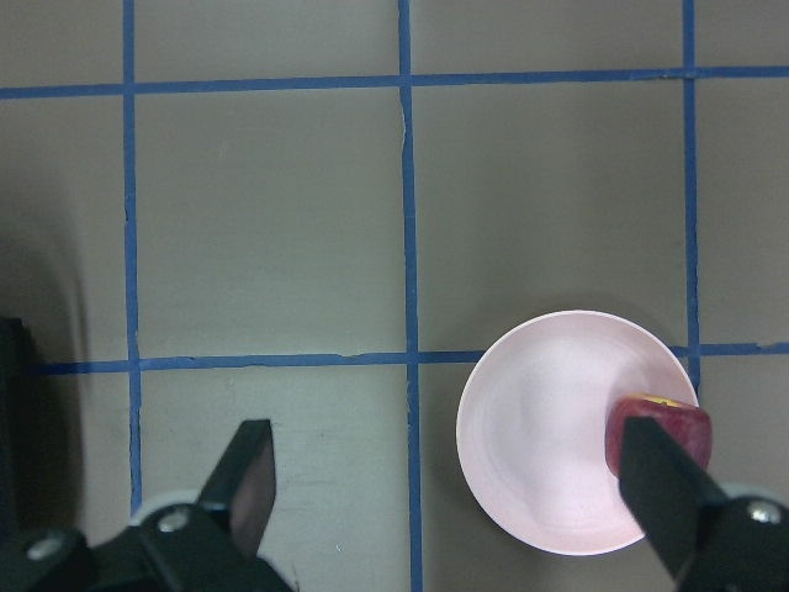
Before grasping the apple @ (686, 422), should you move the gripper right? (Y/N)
Y
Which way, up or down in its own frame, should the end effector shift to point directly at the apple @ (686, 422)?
down
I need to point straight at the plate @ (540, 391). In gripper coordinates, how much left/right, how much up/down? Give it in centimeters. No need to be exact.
right by 10 cm and down by 11 cm
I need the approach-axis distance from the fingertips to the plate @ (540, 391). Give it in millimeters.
310 mm
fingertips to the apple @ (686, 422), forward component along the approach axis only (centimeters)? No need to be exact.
24 cm
